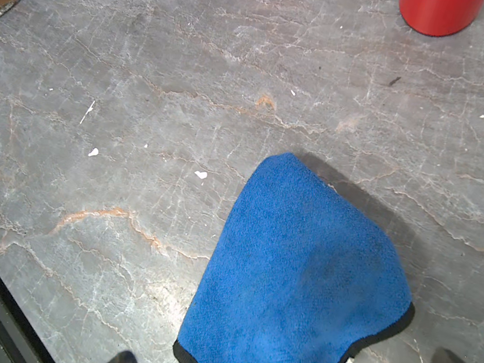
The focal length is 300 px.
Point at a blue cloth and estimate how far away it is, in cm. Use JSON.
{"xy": [293, 289], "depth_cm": 19.3}
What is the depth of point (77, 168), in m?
0.294
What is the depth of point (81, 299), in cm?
26.1
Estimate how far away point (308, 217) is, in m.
0.204
